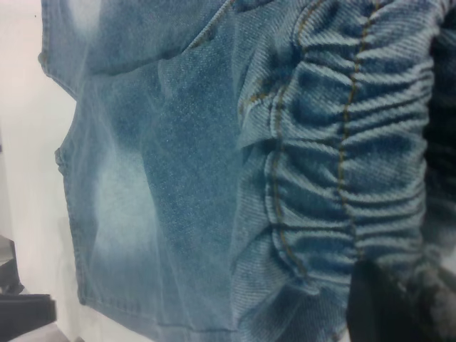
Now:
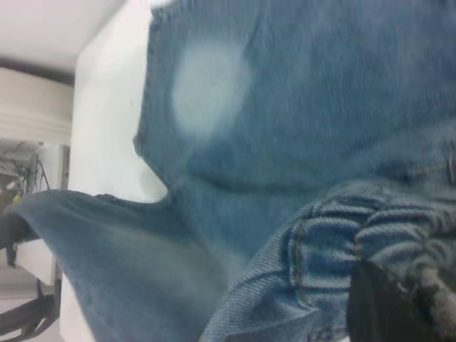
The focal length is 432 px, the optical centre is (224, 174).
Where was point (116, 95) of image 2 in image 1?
[21, 14]
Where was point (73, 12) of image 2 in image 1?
out of view
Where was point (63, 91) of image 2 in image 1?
out of view
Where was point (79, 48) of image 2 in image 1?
out of view
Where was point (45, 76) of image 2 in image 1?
out of view
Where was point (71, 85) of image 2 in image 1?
out of view
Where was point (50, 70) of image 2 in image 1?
out of view
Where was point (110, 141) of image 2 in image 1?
[23, 69]
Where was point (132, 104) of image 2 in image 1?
[35, 19]
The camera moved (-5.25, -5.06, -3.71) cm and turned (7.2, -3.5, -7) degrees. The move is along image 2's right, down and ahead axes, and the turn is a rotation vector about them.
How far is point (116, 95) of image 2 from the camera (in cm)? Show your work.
Match in image 1: (21, 14)
Lens distortion: small
Without the rotation = (21, 14) rotated by (-7.2, 3.5, 7) degrees = (76, 56)
Shift in x = 76 - 116 = -40 px
Pixels from centre = 76 - 224 = -148 px
Depth = (focal length * move right - pixels from centre * move ahead) / shift = (432 * (-5.25) - (-148) * (-3.71)) / (-40) = (-2268 - 549.08) / (-40) = -2817.08 / (-40) = 70.4 cm
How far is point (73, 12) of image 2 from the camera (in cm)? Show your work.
Match in image 1: out of view, so can't triangulate
Depth by eye: about 75.6 cm
